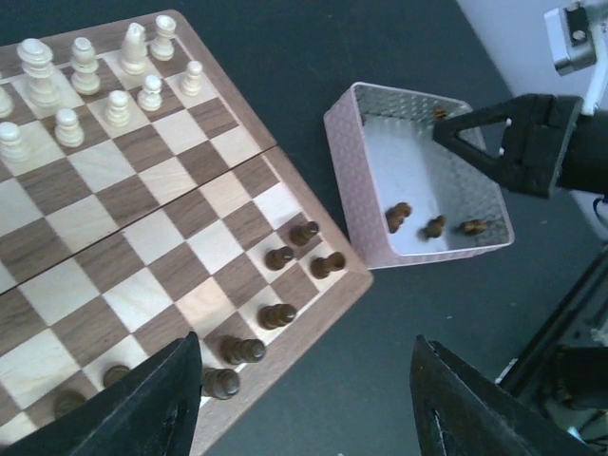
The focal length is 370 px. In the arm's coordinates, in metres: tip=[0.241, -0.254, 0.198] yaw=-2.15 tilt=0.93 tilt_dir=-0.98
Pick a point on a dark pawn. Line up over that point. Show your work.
Dark pawn: pixel (220, 382)
Spot straight below the gripper: (185, 370)
Gap right in the image ~ 0.010 m
Gap up in the image ~ -0.006 m
Image right, in the arm's axes = (cos(yaw), sin(yaw)) = (cos(-2.15), sin(-2.15)) = (-0.547, -0.837)
Image up, in the arm's axes = (-sin(yaw), cos(yaw)) = (0.837, -0.547)
Move = gap right * image right + gap up * image up = 0.010 * (-0.547, -0.837) + (-0.006) * (0.837, -0.547) = (-0.010, -0.005) m
Goal = tip + move = (0.241, -0.254) + (-0.010, -0.005) = (0.231, -0.259) m
Length of the move = sqrt((-0.010)**2 + (-0.005)**2) = 0.011 m
Lined up to begin with (within 0.02 m)? 0.011 < 0.02, so yes
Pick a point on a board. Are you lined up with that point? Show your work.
Board: pixel (138, 232)
Spot straight below the gripper: (185, 370)
Gap right in the image ~ -0.041 m
Gap up in the image ~ 0.084 m
Image right, in the arm's axes = (cos(yaw), sin(yaw)) = (cos(-2.15), sin(-2.15)) = (-0.547, -0.837)
Image up, in the arm's axes = (-sin(yaw), cos(yaw)) = (0.837, -0.547)
Move = gap right * image right + gap up * image up = -0.041 * (-0.547, -0.837) + 0.084 * (0.837, -0.547) = (0.093, -0.012) m
Goal = tip + move = (0.241, -0.254) + (0.093, -0.012) = (0.334, -0.266) m
Length of the move = sqrt(0.093**2 + (-0.012)**2) = 0.094 m
Lined up (within 0.02 m)? 0.094 >= 0.02, so no
